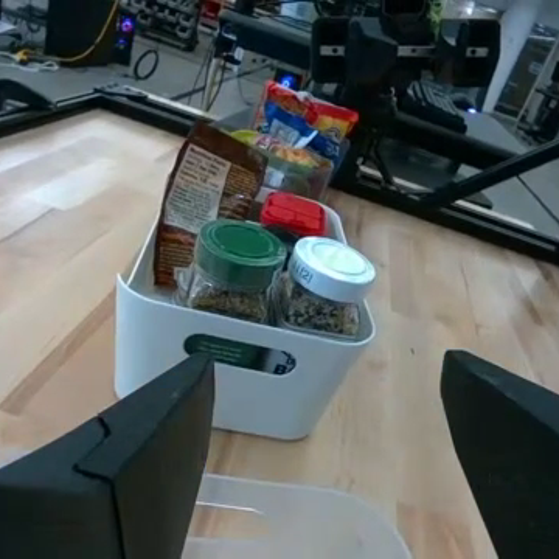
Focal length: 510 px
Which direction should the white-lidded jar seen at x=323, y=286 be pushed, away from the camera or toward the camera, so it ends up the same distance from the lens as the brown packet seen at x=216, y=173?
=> away from the camera
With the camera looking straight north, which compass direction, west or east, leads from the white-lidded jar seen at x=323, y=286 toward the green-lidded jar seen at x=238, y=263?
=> west
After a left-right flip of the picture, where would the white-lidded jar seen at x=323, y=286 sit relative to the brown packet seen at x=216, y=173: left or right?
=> left
